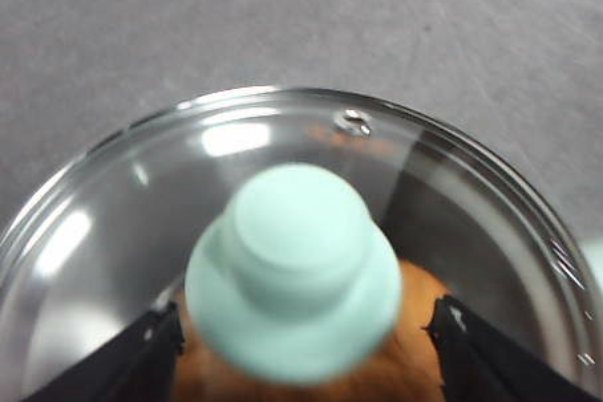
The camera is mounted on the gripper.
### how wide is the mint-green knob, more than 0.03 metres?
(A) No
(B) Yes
(B) Yes

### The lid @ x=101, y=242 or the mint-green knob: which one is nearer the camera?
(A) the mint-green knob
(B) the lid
(A) the mint-green knob

